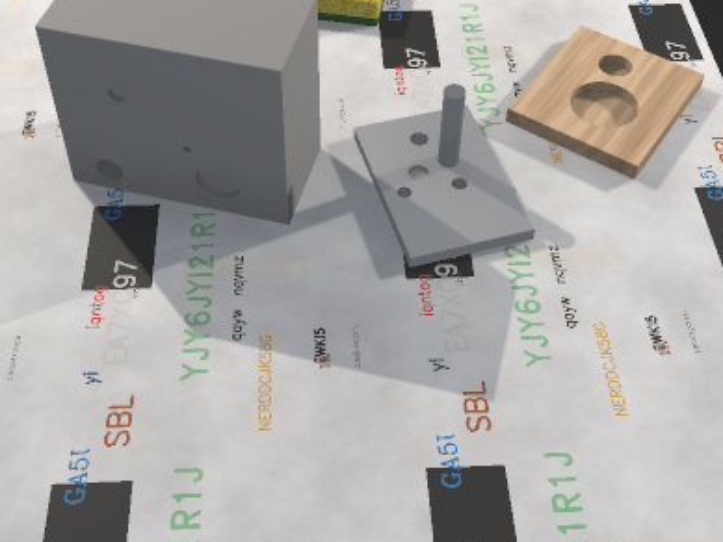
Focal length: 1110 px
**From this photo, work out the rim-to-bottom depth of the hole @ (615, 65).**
9mm.

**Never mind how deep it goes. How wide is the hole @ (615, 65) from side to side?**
24mm.

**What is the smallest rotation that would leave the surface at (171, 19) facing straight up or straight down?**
0°.

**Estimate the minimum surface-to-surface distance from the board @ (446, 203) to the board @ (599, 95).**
23mm.

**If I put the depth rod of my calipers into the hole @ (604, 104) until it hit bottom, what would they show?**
9mm.

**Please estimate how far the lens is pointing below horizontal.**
51°.

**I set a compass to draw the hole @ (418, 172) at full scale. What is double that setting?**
13mm.

